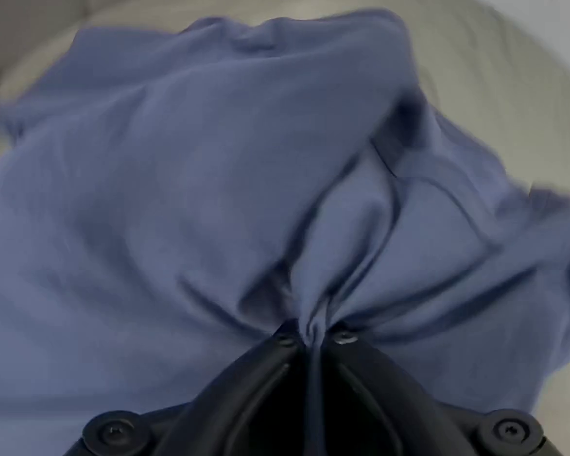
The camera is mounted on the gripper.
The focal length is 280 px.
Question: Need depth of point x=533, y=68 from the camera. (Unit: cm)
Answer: Approximately 29.7 centimeters.

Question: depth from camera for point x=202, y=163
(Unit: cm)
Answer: Approximately 13.0 centimeters.

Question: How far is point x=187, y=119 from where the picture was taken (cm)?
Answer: Approximately 13.9 centimeters.

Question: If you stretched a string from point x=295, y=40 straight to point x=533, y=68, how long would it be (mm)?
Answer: Approximately 477 millimeters.

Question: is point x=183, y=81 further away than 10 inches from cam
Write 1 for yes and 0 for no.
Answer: 0

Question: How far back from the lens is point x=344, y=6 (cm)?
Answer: Approximately 25.1 centimeters.

